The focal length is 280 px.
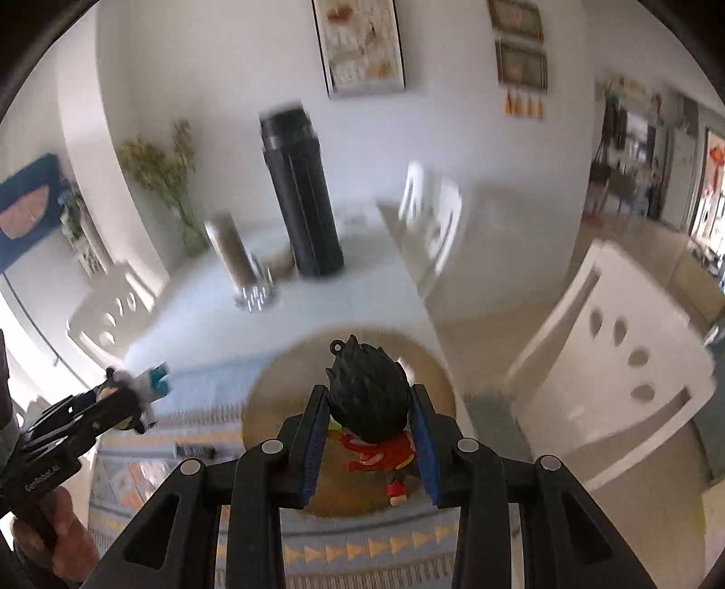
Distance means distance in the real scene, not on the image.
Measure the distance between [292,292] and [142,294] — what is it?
636 mm

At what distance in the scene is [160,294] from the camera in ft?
2.404

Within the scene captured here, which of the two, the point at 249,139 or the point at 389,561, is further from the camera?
the point at 249,139

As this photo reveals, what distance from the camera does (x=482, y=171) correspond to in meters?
0.923

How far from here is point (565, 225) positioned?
112.7 cm

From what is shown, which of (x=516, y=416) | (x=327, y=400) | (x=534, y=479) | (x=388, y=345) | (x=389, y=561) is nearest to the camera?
(x=534, y=479)

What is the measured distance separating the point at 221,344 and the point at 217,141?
2.290 ft

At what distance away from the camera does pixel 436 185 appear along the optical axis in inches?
24.97

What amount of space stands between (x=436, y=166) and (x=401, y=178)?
0.142 m

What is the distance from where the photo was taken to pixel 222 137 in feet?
2.251

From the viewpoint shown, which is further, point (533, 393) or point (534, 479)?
point (533, 393)

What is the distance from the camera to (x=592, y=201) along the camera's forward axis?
2111 millimetres

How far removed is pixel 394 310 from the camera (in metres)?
0.537

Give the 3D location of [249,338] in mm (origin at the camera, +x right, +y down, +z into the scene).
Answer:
(-236, 34, 531)

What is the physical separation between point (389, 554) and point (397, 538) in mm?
24

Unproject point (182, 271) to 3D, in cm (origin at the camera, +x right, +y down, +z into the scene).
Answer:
(-64.0, -17.6, 81.3)

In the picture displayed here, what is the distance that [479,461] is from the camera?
0.223ft

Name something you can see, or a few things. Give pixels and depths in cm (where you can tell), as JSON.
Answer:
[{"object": "woven basket", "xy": [435, 367], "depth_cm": 34.9}, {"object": "white chair", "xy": [625, 376]}]
